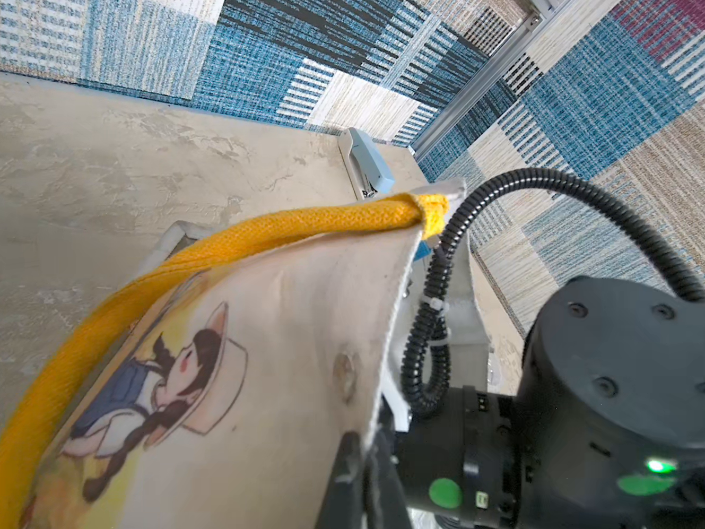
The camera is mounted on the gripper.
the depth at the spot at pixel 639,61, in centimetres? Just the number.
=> 55.9
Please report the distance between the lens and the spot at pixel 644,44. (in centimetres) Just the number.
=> 55.1
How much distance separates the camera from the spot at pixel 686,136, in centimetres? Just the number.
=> 53.0
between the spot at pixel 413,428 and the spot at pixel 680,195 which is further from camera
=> spot at pixel 680,195
